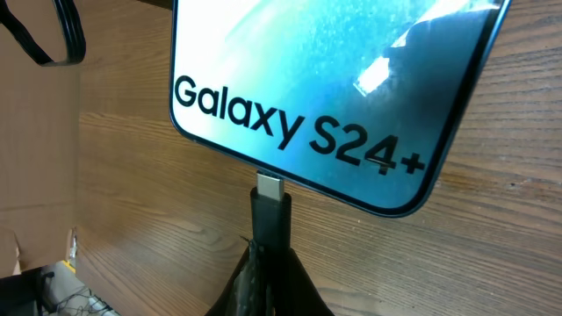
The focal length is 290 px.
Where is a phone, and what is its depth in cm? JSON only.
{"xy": [322, 84], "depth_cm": 6.3}
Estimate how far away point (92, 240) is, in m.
0.674
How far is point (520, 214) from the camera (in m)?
0.237
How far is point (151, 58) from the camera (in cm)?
51.9
